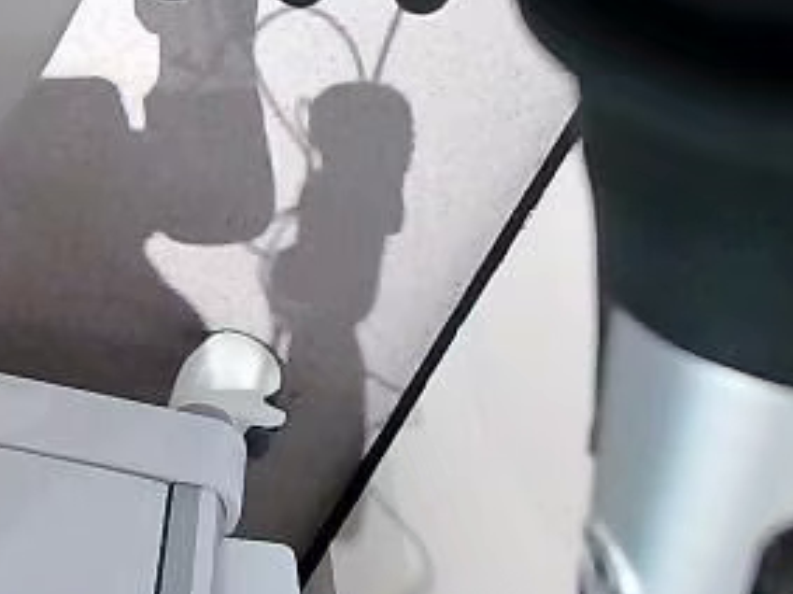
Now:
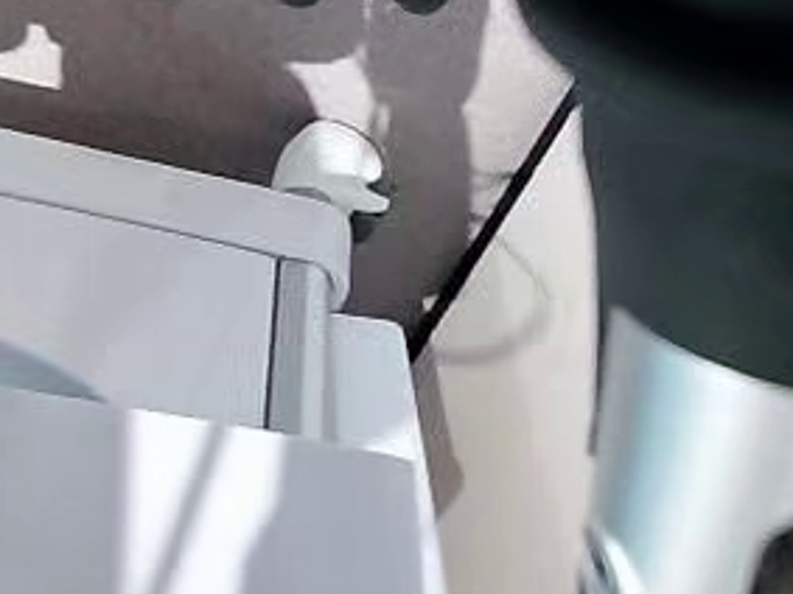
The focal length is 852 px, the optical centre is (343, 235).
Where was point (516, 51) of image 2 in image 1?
[414, 265]
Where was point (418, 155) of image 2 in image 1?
[318, 366]
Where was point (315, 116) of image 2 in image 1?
[217, 329]
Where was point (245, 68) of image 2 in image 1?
[150, 282]
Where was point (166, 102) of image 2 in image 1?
[70, 311]
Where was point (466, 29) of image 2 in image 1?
[362, 254]
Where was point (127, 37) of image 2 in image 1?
[35, 250]
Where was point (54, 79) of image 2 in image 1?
out of view
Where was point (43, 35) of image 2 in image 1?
out of view
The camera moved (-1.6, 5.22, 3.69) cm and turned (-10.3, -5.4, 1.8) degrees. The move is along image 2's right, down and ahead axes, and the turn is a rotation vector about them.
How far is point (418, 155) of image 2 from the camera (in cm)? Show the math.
In image 1: (318, 366)
Lens distortion: small
With the camera's turn undone = (318, 366) rotated by (10.3, 5.4, -1.8) degrees = (400, 211)
Shift in y = 211 - 155 = 56 px
Pixels from centre = 211 - 235 = -24 px
Depth = (focal length * move down - pixels from centre * move ahead) / shift = (852 * 5.22 - (-24) * 3.69) / 56 = (4447.44 - (-88.56)) / 56 = 4536 / 56 = 81.0 cm
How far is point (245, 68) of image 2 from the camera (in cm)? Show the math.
In image 1: (150, 282)
Lens distortion: small
With the camera's turn undone = (150, 282) rotated by (10.3, 5.4, -1.8) degrees = (231, 133)
Shift in y = 133 - 68 = 65 px
Pixels from centre = 133 - 235 = -102 px
Depth = (focal length * move down - pixels from centre * move ahead) / shift = (852 * 5.22 - (-102) * 3.69) / 65 = (4447.44 - (-376.38)) / 65 = 4823.82 / 65 = 74.2 cm
